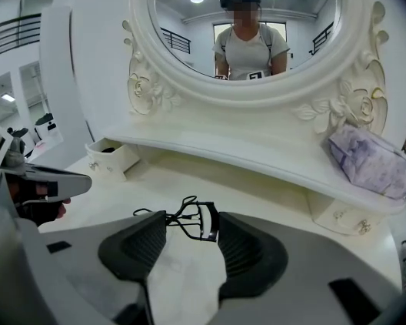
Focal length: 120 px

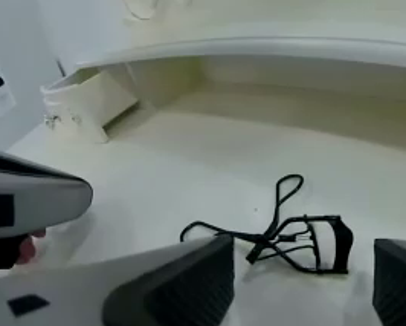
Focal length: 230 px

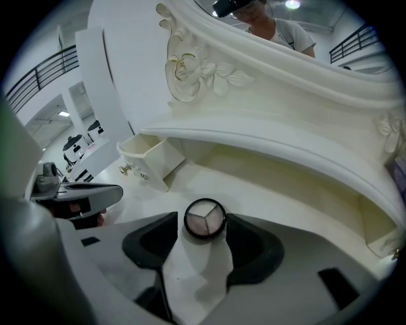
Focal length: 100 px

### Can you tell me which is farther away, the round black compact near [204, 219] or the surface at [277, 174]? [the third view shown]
the surface at [277, 174]

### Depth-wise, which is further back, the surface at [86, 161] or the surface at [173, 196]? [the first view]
the surface at [86, 161]

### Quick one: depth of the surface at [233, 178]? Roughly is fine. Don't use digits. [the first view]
two hundred forty-six millimetres

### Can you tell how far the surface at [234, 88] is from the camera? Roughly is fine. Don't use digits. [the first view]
one hundred eighty-four millimetres

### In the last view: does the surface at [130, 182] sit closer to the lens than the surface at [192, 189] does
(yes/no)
no

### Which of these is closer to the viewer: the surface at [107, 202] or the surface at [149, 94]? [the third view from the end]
the surface at [107, 202]

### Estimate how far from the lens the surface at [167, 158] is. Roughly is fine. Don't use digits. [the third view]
one hundred fifty-four millimetres

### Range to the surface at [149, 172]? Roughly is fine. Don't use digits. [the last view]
one hundred twenty-two millimetres

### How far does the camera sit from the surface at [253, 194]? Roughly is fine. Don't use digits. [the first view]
two hundred eleven millimetres

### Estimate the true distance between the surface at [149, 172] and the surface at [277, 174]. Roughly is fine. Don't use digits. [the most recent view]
two hundred six millimetres

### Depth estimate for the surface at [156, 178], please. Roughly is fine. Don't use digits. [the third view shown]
one hundred twenty-eight millimetres

